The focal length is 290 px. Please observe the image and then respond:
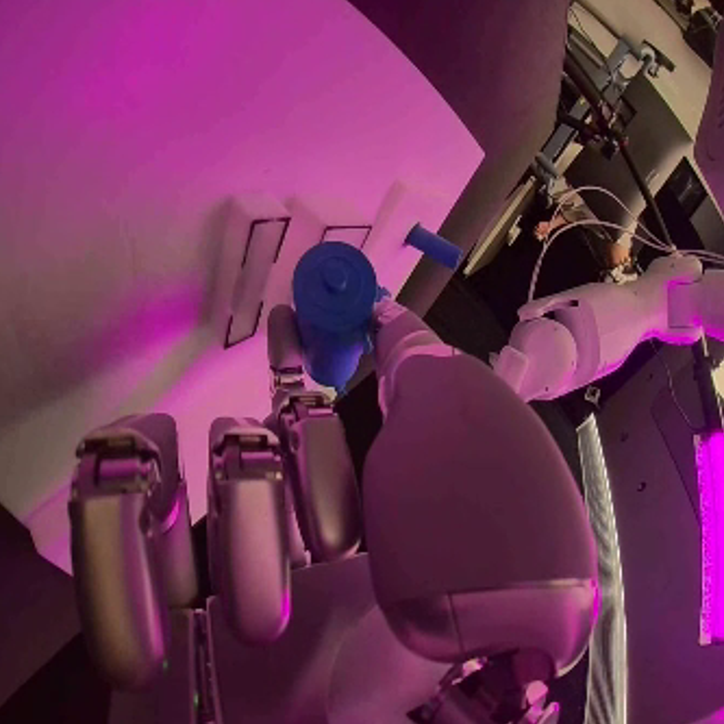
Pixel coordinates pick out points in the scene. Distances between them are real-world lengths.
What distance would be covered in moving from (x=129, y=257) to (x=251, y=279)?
4.8cm

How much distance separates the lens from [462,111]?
0.577 ft

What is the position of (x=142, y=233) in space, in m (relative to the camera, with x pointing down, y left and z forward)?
(-0.032, 0.065, 0.071)

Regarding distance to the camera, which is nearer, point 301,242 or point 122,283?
point 122,283

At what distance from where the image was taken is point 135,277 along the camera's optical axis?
7.7 cm

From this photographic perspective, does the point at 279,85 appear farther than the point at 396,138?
No

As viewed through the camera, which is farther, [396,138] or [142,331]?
[396,138]

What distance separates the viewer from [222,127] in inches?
2.82

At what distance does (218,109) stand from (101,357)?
77mm

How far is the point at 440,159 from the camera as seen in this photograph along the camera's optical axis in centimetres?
19.9

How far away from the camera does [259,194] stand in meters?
0.100

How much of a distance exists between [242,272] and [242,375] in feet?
0.277

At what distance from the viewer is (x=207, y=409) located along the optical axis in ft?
0.536

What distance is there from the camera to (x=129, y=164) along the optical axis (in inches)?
2.18

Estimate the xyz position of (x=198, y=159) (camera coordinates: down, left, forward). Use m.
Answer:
(-0.049, 0.048, 0.072)

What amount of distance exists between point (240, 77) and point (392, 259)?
199 mm

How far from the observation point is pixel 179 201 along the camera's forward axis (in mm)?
75

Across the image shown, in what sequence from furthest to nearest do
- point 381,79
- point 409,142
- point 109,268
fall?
point 409,142 → point 381,79 → point 109,268

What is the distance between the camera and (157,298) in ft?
0.294

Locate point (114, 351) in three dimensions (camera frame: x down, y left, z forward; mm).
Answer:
(-5, 90, 84)

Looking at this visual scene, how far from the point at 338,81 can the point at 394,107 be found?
0.144 feet

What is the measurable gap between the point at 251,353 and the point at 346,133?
0.364 feet

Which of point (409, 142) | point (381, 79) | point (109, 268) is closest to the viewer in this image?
point (109, 268)
